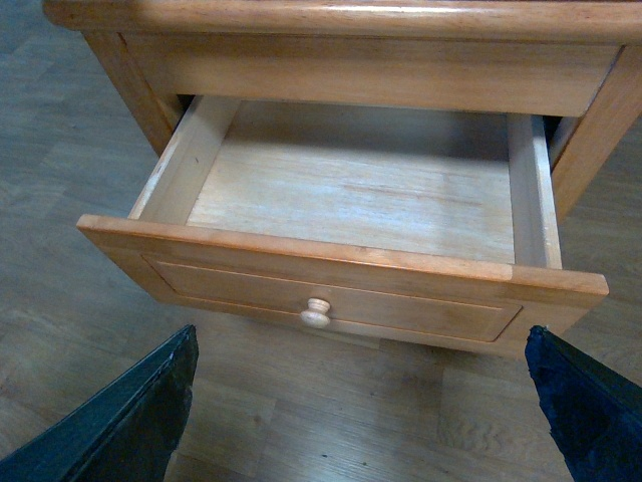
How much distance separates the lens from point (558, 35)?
25.1 centimetres

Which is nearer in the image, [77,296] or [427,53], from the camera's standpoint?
[427,53]

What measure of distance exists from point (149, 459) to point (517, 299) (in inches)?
9.68

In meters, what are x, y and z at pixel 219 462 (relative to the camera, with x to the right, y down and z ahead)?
(-0.149, 0.315, 0.578)

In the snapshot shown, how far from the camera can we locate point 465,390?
23.37 inches

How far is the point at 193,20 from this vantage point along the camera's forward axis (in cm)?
29.0

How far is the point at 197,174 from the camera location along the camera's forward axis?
1.427 ft

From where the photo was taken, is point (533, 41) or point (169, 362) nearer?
point (169, 362)

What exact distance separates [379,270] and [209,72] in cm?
22.7

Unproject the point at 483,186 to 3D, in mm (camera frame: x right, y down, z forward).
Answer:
(170, -63, 418)

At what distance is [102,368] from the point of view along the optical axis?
67.5 centimetres

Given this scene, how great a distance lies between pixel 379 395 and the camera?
602mm

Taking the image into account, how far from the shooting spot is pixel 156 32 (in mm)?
315

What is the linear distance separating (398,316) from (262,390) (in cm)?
37.7

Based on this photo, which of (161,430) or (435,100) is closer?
(161,430)

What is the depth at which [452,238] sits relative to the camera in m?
0.391

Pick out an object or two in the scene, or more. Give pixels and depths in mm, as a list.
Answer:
- drawer (252, 286): 332 mm
- wooden floor (302, 423): 593 mm

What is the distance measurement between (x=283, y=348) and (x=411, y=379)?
209mm
